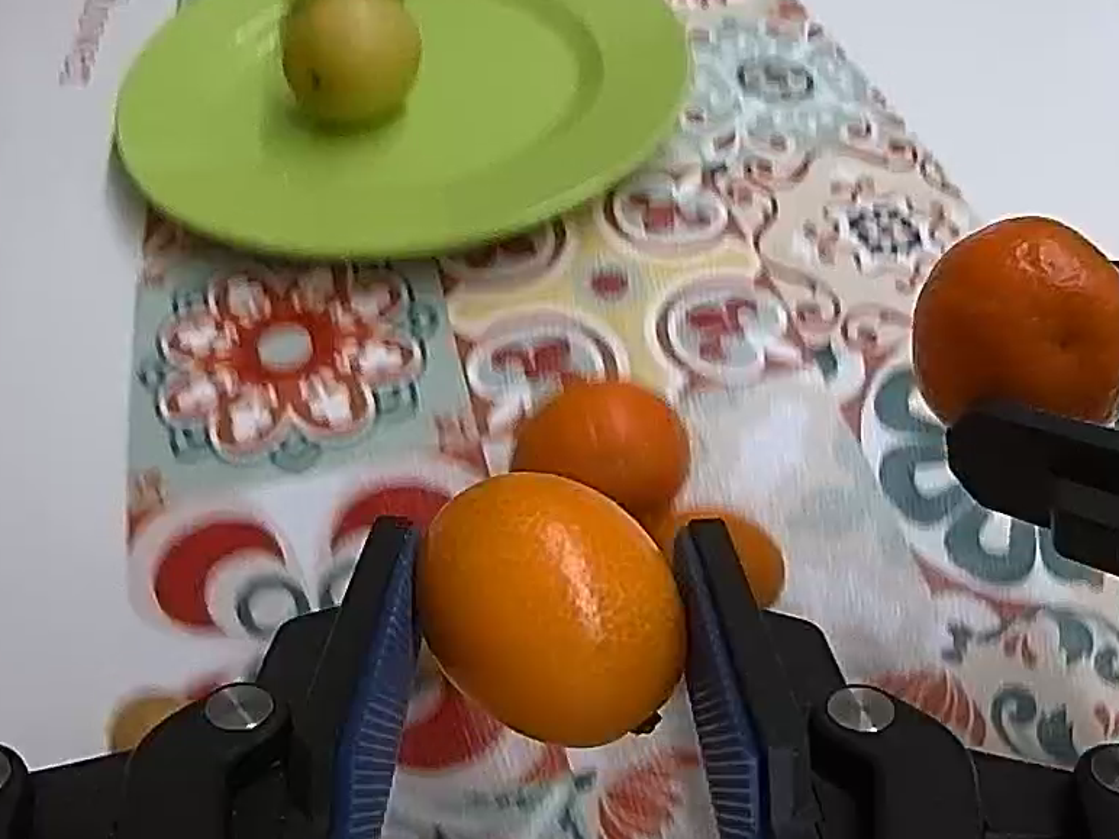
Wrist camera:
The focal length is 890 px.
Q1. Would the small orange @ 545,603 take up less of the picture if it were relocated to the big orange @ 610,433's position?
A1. yes

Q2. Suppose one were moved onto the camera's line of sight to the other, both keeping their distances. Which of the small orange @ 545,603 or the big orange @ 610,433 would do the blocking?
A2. the small orange

